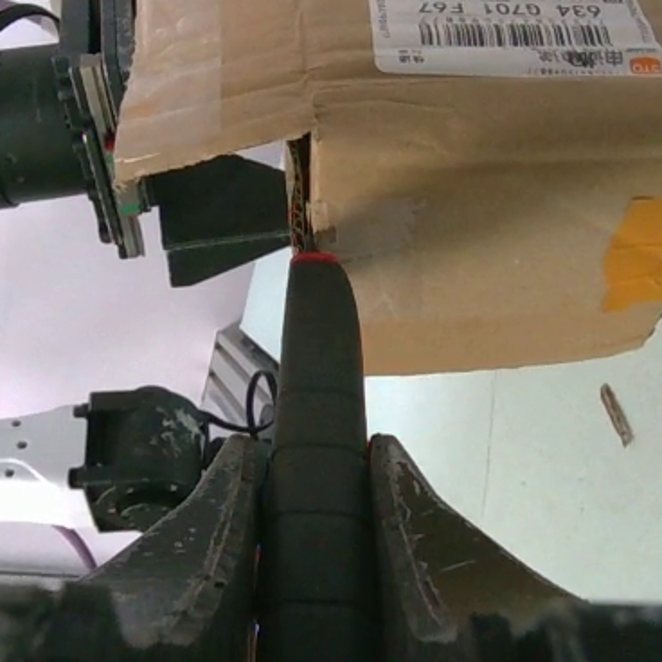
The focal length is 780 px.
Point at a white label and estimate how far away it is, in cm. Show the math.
Pixel: (497, 0)
Edges: (371, 2), (635, 2)
Size in the image = 635 - 371 = 264 px
Real size ≈ 6.8 cm
Distance from the camera = focal length * real size / size in the image = 780 * 6.8 / 264 = 20.1 cm
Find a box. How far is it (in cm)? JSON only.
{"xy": [502, 72], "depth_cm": 17.7}
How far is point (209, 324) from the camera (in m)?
0.817
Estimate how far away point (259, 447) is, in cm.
13.7
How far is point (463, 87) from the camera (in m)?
0.173
